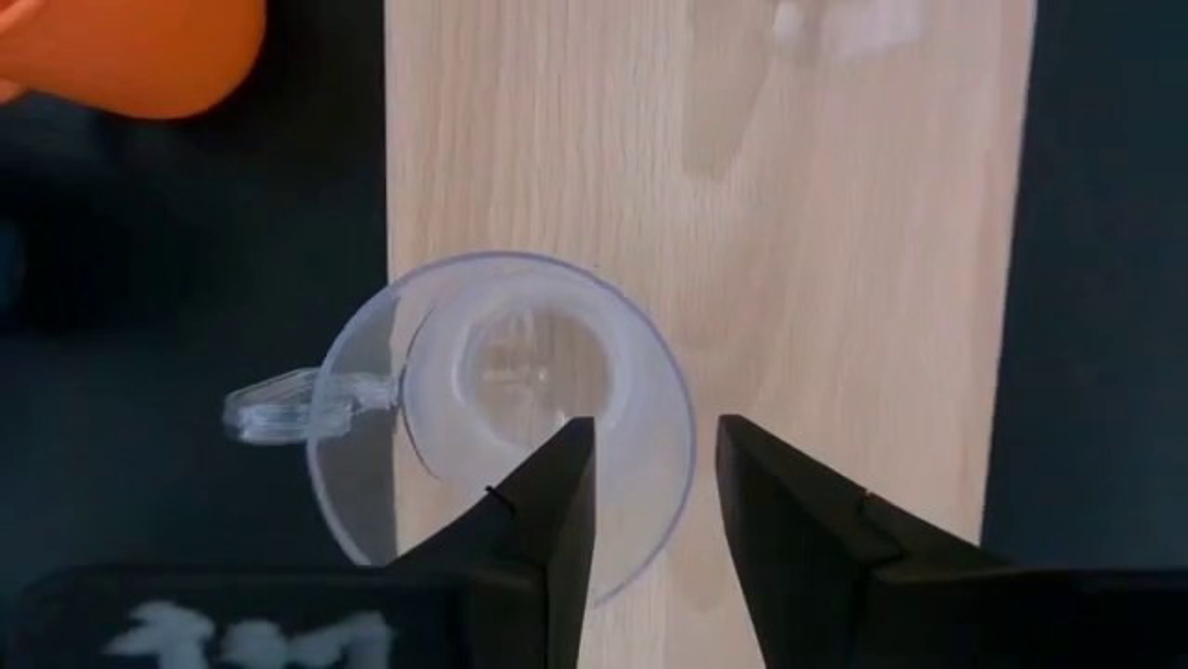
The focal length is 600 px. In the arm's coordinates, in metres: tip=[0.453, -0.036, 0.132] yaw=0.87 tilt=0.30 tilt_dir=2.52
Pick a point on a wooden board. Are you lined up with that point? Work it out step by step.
Wooden board: at (748, 151)
Going straight down, the gripper lands at: (637, 375)
Gap right in the picture ~ 0.034 m
Gap up in the picture ~ 0.072 m
Picture right, in the arm's axes = (cos(yaw), sin(yaw)) = (cos(0.87), sin(0.87)) = (0.645, 0.764)
Picture up, in the arm's axes = (-sin(yaw), cos(yaw)) = (-0.764, 0.645)
Move = gap right * picture right + gap up * picture up = 0.034 * (0.645, 0.764) + 0.072 * (-0.764, 0.645) = (-0.033, 0.072) m
Goal = tip + move = (0.453, -0.036) + (-0.033, 0.072) = (0.420, 0.036) m
Length of the move = sqrt((-0.033)**2 + 0.072**2) = 0.079 m
Lined up (within 0.02 m)? 0.079 >= 0.02, so no
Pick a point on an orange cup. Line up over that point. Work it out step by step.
Orange cup: at (145, 58)
Going straight down, the gripper lands at: (637, 375)
Gap right in the picture ~ -0.148 m
Gap up in the picture ~ 0.095 m
Picture right, in the arm's axes = (cos(yaw), sin(yaw)) = (cos(0.87), sin(0.87)) = (0.645, 0.764)
Picture up, in the arm's axes = (-sin(yaw), cos(yaw)) = (-0.764, 0.645)
Move = gap right * picture right + gap up * picture up = -0.148 * (0.645, 0.764) + 0.095 * (-0.764, 0.645) = (-0.168, -0.052) m
Goal = tip + move = (0.453, -0.036) + (-0.168, -0.052) = (0.285, -0.088) m
Length of the move = sqrt((-0.168)**2 + (-0.052)**2) = 0.176 m
Lined up before moving (within 0.02 m)? 0.176 >= 0.02, so no
